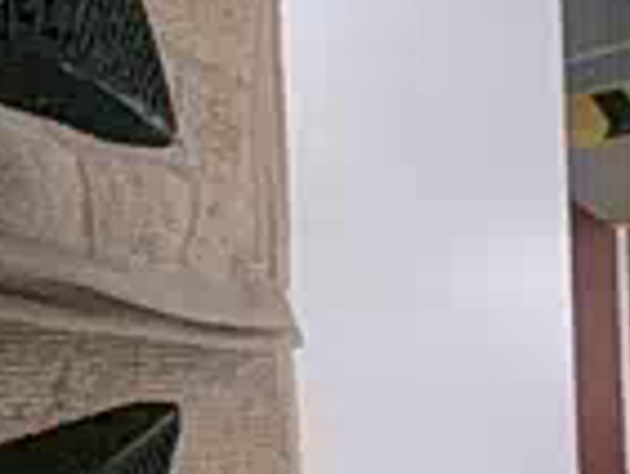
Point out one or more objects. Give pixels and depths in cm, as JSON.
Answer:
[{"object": "crosswise ridge", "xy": [6, 283], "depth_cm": 21.8}]

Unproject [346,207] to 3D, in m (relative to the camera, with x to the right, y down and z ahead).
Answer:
(0.012, -0.010, 0.337)

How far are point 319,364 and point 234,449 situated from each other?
55 millimetres

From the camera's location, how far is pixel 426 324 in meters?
0.370

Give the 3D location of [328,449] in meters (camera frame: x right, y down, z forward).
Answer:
(0.005, 0.067, 0.309)

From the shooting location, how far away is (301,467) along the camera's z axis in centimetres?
28.6

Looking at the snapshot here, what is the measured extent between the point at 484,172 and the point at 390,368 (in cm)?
11.7

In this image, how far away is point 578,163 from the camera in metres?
2.386

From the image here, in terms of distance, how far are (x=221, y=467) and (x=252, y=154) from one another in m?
0.086

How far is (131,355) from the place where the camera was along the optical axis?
252 mm

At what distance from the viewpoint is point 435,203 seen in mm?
386

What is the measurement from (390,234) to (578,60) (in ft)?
6.386

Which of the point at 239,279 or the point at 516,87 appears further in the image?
the point at 516,87

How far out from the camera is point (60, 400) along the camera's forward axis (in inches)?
9.31

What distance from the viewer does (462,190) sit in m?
0.405

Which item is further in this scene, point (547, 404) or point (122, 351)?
point (547, 404)

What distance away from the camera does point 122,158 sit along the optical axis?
0.249m
